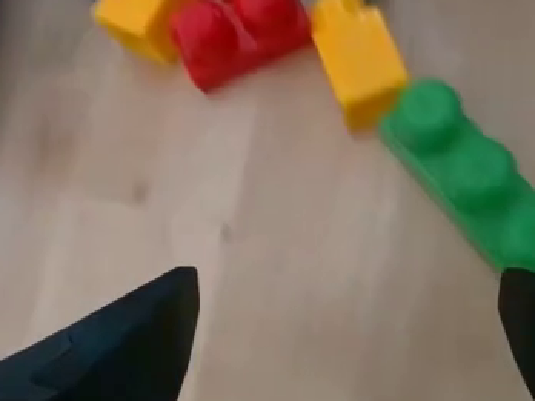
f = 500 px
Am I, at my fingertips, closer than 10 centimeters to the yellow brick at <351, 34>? no
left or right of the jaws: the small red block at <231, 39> left
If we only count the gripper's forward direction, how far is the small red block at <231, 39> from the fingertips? 146 millimeters
